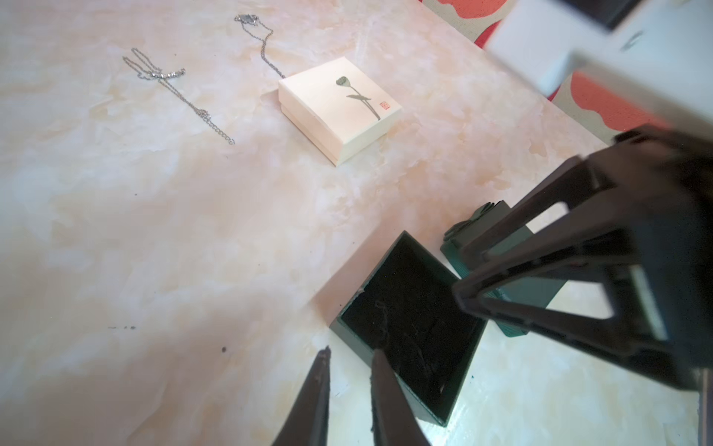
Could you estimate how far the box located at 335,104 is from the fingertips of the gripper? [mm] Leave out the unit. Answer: 204
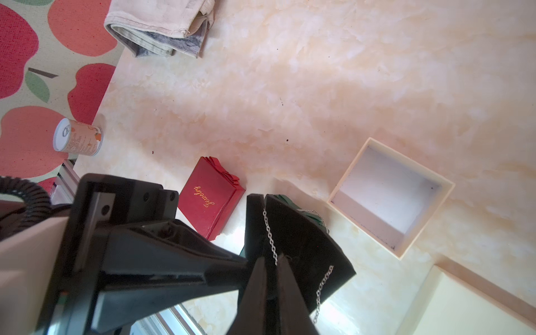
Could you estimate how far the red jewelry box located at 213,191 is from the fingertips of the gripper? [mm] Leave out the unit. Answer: 193
